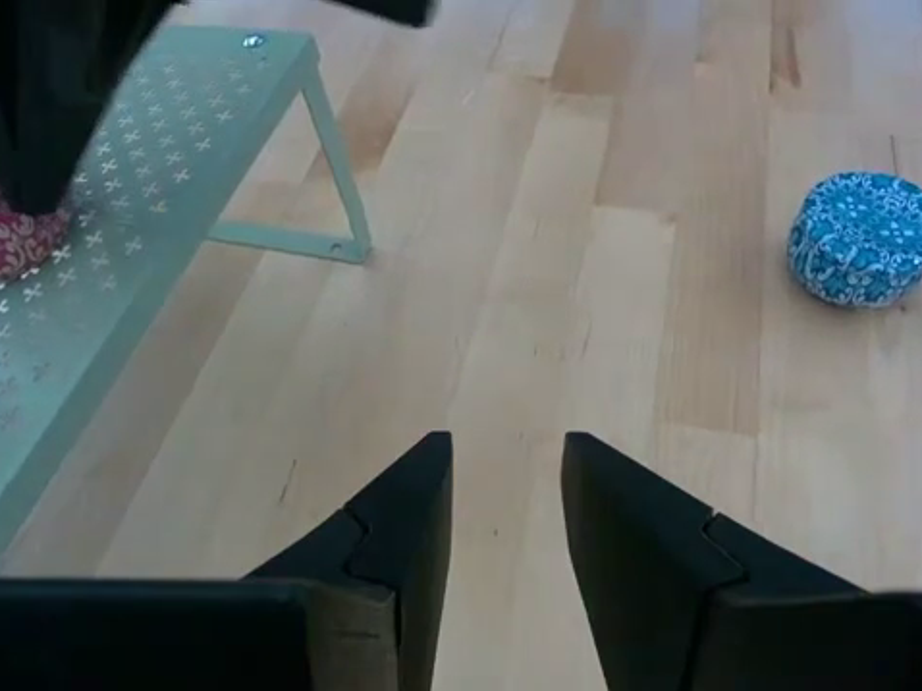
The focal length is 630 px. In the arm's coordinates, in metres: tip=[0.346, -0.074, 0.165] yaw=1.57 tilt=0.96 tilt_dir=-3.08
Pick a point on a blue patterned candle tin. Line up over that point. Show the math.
Blue patterned candle tin: at (872, 226)
Going straight down, the gripper lands at: (513, 642)
Offset right in the image ≈ 0.181 m
Offset up in the image ≈ 0.167 m
Image right, in the arm's axes = (cos(yaw), sin(yaw)) = (cos(1.57), sin(1.57)) = (0.001, 1.000)
Image up, in the arm's axes = (-sin(yaw), cos(yaw)) = (-1.000, 0.001)
Move = offset right × image right + offset up × image up = 0.181 × (0.001, 1.000) + 0.167 × (-1.000, 0.001) = (-0.167, 0.181) m
Target = tip + move = (0.346, -0.074) + (-0.167, 0.181) = (0.179, 0.107) m
Length of the move = √((-0.167)² + 0.181²) = 0.246 m
Lined up before moving (within 0.02 m)? 0.246 ≥ 0.02, so no
